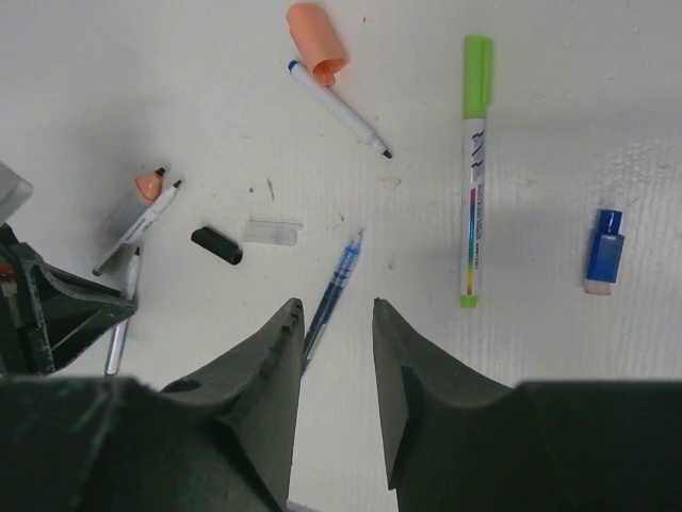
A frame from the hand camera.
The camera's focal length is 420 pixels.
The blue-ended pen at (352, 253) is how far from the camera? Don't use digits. two hundred fifty-three millimetres
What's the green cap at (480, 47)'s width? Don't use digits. thirteen millimetres
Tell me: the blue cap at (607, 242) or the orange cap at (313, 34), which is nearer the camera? the blue cap
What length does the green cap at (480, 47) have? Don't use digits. thirty-nine millimetres
